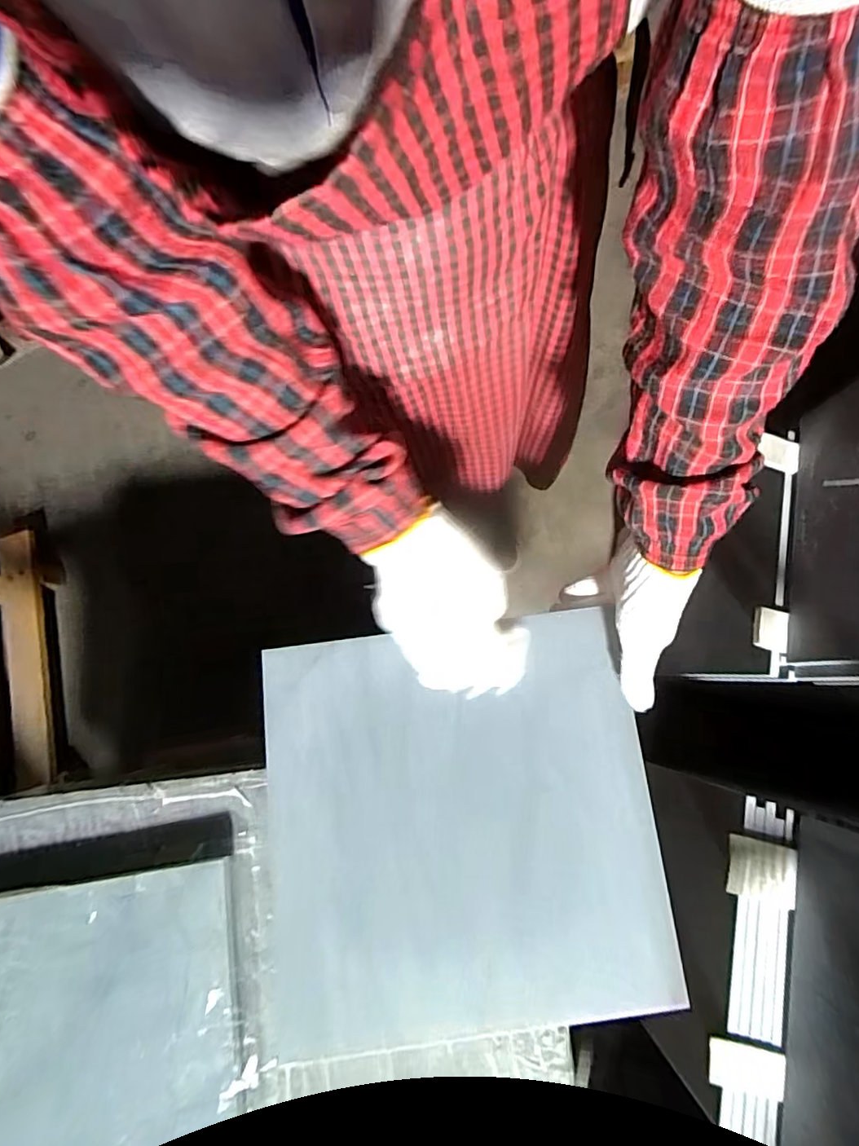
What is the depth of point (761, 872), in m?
0.545
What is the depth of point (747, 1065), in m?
0.510
